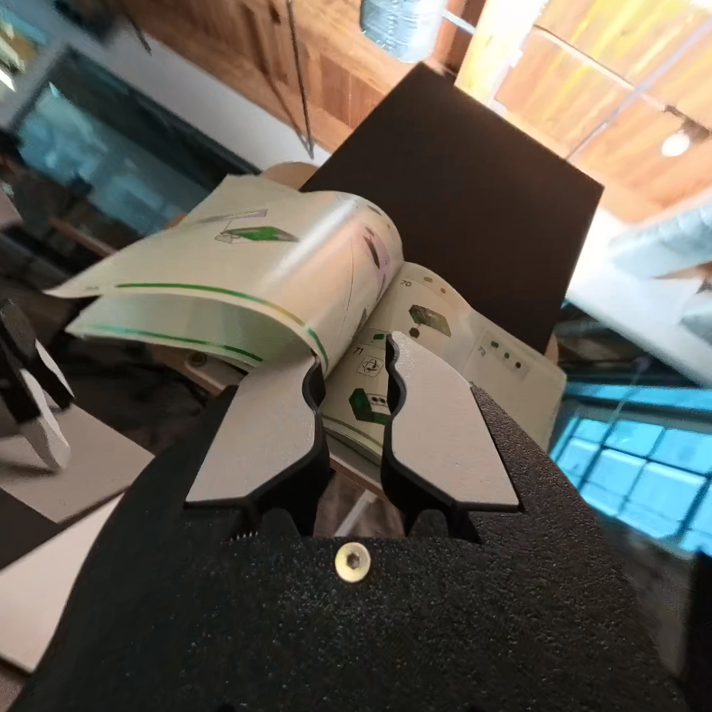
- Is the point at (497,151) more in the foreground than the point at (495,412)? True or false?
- false
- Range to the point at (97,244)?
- Its depth is about 1.48m.
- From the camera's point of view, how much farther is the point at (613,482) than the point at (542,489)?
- by 4.45m
